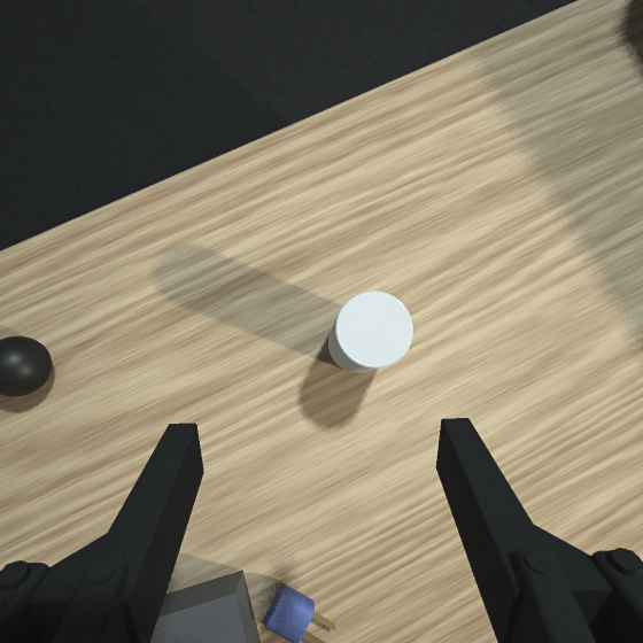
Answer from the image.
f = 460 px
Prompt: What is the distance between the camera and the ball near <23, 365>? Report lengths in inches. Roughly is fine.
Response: approx. 11 in

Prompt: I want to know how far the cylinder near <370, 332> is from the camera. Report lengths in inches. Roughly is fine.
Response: approx. 10 in

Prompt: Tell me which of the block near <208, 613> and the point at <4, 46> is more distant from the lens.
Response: the point at <4, 46>

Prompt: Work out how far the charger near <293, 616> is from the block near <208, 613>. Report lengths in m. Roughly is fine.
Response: approx. 0.05 m

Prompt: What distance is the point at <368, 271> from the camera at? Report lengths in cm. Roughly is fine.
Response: approx. 34 cm

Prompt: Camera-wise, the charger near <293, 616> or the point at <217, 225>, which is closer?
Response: the charger near <293, 616>

